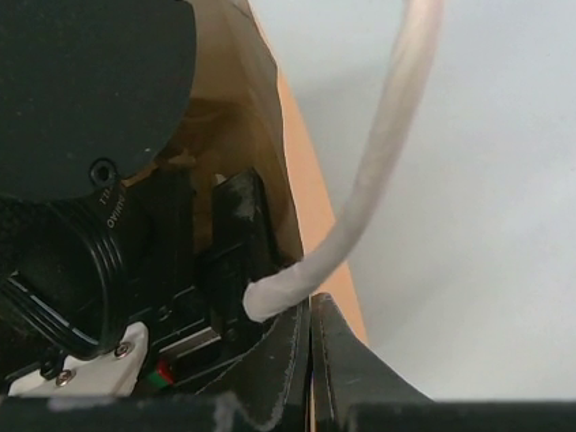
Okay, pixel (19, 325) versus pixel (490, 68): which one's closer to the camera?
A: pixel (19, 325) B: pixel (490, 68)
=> A
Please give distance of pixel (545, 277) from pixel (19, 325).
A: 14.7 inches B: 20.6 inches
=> A
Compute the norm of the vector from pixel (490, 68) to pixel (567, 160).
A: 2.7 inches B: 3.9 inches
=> B
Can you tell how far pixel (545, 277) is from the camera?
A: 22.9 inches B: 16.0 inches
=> B
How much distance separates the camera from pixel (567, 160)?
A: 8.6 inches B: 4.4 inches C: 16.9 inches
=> C
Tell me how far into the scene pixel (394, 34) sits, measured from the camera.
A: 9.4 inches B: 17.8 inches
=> B
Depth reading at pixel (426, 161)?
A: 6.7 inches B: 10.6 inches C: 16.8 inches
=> C
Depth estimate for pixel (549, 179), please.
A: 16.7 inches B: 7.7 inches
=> A
